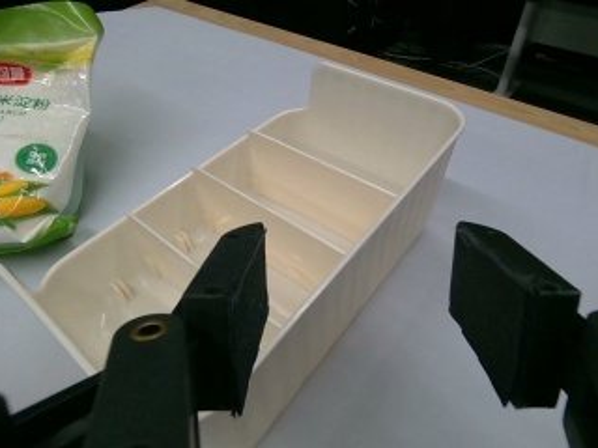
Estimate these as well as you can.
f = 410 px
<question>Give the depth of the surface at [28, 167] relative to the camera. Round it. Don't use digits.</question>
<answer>thirty centimetres</answer>
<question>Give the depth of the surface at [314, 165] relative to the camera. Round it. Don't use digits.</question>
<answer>twenty-seven centimetres</answer>
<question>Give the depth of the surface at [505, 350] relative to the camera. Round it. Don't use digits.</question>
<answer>seven centimetres</answer>
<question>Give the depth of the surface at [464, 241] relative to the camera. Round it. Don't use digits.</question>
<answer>nine centimetres</answer>
